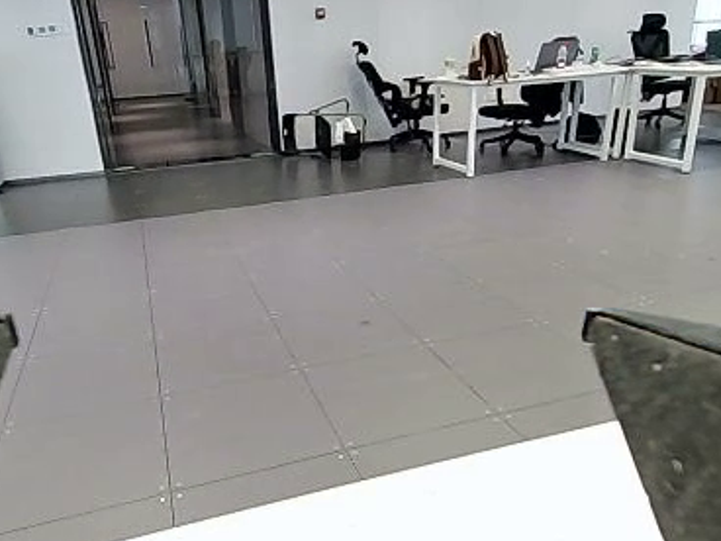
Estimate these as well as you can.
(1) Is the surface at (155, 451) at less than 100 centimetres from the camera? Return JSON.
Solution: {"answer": false}
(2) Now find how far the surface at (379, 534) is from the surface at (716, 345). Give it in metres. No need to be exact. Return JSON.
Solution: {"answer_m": 0.44}
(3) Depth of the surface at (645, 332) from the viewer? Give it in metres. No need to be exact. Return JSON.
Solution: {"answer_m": 0.08}
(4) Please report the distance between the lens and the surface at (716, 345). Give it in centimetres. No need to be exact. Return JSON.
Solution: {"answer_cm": 7}
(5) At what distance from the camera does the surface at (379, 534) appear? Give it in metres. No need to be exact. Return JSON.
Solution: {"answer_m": 0.46}
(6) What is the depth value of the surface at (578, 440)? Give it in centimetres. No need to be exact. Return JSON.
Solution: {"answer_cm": 57}
